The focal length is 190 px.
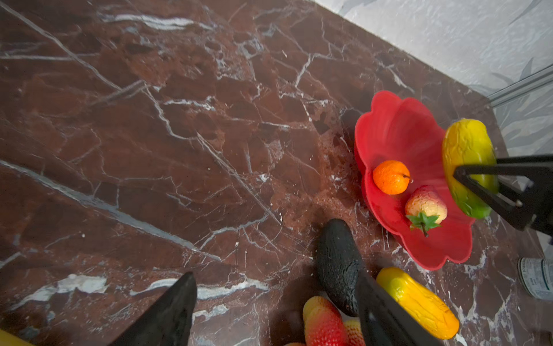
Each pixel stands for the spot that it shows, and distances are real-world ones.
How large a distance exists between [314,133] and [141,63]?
235 millimetres

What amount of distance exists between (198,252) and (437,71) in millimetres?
692

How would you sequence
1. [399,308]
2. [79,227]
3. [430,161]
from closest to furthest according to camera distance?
1. [399,308]
2. [79,227]
3. [430,161]

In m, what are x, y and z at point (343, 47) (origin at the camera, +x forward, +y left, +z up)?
(0.386, -0.135, 0.231)

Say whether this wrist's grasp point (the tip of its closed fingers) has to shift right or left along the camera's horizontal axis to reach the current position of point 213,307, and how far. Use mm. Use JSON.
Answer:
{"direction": "left", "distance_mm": 59}

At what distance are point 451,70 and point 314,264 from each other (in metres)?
0.671

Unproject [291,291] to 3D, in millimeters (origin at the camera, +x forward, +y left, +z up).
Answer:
(220, -18, -127)

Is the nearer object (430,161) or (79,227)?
(79,227)

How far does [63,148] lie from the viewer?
17.7 cm

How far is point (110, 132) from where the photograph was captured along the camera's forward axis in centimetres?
19.5

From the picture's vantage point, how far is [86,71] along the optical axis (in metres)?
0.201

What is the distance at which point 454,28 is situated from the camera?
0.458 meters

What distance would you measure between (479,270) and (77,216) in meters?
0.604

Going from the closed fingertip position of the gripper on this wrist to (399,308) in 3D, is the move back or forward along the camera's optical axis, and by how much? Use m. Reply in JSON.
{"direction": "back", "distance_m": 0.025}

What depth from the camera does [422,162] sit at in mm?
361

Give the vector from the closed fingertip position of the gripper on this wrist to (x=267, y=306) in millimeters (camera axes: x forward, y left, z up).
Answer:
(112, 8, -82)

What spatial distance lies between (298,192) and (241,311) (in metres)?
0.140

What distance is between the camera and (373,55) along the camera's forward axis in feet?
1.382

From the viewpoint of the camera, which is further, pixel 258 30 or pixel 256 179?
pixel 258 30

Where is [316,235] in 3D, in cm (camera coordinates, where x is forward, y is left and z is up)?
(25.2, -5.4, -7.7)

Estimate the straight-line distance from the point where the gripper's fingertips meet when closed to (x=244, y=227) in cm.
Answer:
13.0

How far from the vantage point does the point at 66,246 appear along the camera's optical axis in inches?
6.32

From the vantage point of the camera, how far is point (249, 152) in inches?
9.73

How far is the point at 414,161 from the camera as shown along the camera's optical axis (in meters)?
0.363

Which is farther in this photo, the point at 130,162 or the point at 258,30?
the point at 258,30

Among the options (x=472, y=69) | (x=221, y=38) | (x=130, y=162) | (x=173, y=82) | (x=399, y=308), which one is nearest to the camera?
(x=399, y=308)

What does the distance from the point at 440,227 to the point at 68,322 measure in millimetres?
453
